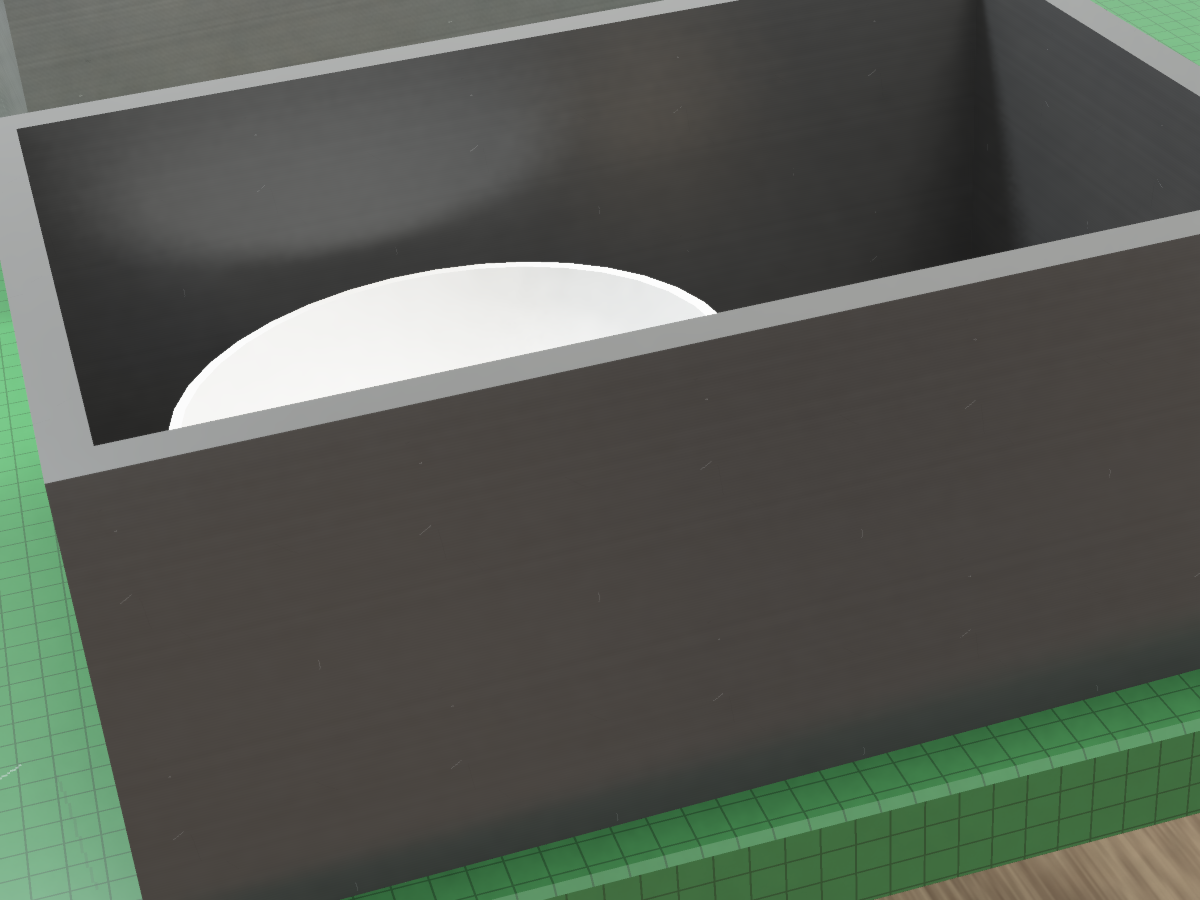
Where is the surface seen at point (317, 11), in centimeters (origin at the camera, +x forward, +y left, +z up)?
(72.3, 9.4, 14.6)

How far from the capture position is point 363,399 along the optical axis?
0.433 metres

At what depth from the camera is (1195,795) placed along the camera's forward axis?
20.76 inches

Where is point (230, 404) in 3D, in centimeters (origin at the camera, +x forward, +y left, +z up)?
(57.9, 9.9, 1.2)

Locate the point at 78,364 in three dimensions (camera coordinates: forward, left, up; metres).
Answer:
(0.610, 0.147, 0.024)

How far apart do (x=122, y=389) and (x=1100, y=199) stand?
279mm

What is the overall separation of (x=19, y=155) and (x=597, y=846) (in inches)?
9.10

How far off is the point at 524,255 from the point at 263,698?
0.220 metres

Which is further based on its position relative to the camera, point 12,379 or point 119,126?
point 12,379

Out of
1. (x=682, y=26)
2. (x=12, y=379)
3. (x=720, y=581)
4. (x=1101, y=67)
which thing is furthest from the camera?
(x=12, y=379)

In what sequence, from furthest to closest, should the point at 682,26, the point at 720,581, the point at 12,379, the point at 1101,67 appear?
the point at 12,379 > the point at 682,26 > the point at 1101,67 > the point at 720,581

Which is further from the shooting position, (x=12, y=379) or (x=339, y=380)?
(x=12, y=379)

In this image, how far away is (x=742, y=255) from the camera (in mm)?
660

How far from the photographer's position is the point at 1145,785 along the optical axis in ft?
1.708

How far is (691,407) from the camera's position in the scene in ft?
1.479

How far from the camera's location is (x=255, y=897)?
47.6cm

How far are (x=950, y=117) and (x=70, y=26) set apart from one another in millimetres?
280

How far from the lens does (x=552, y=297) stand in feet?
1.998

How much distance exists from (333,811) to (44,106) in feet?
1.061

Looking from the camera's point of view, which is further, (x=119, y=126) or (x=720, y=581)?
(x=119, y=126)

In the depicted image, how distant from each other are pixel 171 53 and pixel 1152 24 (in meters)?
0.427

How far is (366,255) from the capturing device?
621 mm

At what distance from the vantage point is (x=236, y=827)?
0.466 m
